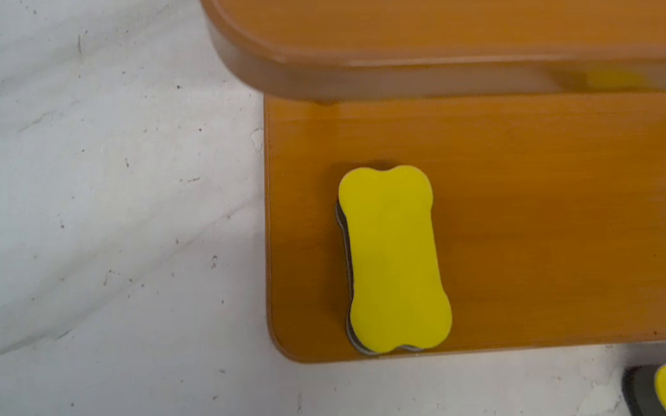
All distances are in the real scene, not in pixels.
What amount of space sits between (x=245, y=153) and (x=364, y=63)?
158mm

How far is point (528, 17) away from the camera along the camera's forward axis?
0.072 m

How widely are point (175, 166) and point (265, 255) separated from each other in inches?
2.43

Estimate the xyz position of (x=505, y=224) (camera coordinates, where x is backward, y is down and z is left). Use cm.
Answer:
(-20.4, 0.7, -8.1)

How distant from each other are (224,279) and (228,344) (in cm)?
2.7

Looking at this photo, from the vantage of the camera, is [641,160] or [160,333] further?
[641,160]

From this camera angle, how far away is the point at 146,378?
18.3 cm

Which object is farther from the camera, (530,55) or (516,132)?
(516,132)

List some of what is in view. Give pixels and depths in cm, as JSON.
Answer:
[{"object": "shelf", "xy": [591, 230], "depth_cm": 20.6}]

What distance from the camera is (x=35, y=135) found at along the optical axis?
0.702 feet

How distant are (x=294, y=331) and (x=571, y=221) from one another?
0.455 feet

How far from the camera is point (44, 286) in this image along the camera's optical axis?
0.192 meters

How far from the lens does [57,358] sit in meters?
0.183

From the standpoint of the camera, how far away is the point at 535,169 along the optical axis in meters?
0.214

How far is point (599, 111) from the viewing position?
228mm

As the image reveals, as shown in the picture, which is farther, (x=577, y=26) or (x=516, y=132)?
(x=516, y=132)

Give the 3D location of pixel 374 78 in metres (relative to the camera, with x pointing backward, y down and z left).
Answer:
(-0.070, -0.020, -0.007)

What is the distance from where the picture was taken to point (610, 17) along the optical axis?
0.239ft
